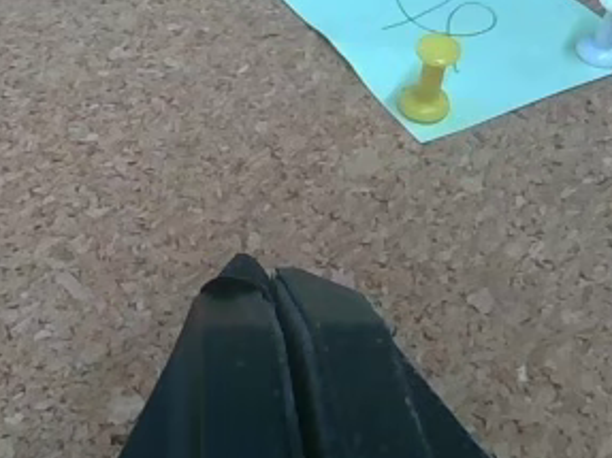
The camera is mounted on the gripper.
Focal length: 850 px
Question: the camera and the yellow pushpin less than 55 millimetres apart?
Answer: Nope.

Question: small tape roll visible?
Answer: Nope.

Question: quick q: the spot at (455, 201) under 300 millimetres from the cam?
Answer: Yep.

